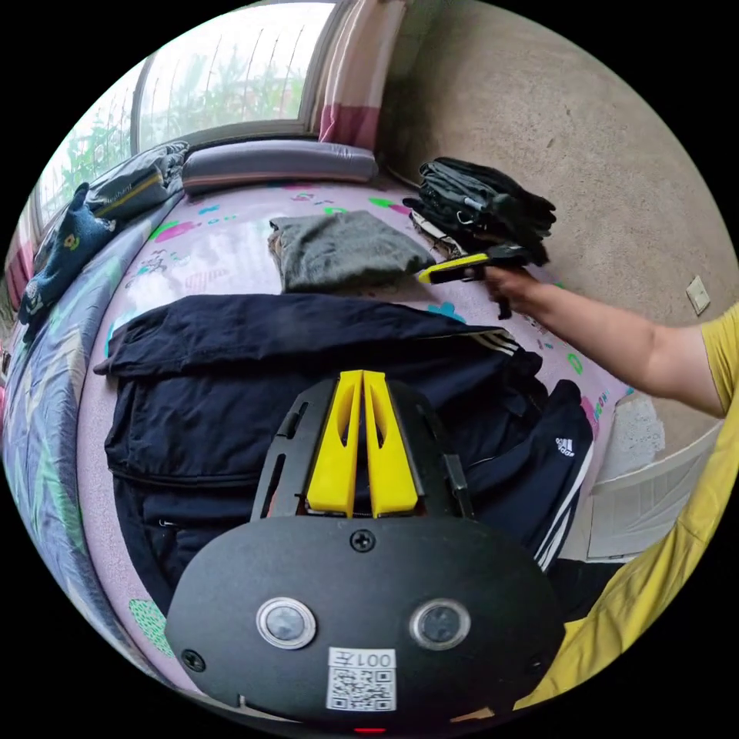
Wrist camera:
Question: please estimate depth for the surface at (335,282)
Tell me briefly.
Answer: It's about 397 millimetres away.

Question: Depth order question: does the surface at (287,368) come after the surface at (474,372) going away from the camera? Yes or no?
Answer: No.

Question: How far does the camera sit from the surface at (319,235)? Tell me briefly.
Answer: About 465 millimetres from the camera.

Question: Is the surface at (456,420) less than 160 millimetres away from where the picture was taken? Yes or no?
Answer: No.

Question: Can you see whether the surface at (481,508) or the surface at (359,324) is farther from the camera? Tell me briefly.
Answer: The surface at (359,324) is the more distant one.

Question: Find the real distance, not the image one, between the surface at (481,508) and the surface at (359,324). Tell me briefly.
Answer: Approximately 327 millimetres.

